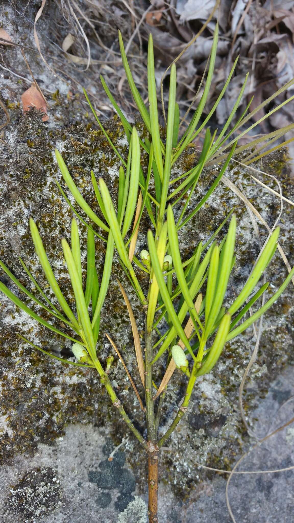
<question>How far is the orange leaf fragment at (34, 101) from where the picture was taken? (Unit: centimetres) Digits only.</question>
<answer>24.1</answer>
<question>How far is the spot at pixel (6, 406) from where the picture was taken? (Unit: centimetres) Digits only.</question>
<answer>21.5</answer>
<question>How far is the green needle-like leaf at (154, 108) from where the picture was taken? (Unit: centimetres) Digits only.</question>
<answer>15.7</answer>
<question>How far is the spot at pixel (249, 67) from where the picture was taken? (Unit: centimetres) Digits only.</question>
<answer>33.4</answer>
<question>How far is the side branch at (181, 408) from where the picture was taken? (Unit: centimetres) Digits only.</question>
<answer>18.8</answer>
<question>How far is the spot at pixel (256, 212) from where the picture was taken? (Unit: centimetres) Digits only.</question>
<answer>24.0</answer>
